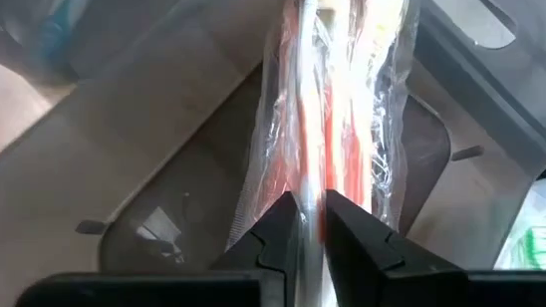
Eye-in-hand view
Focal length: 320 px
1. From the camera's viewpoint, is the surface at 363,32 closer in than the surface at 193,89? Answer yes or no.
yes
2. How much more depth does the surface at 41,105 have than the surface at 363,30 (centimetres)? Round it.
3
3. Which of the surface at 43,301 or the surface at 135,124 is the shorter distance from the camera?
surface at 43,301
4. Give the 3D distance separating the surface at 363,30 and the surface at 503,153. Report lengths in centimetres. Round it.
12
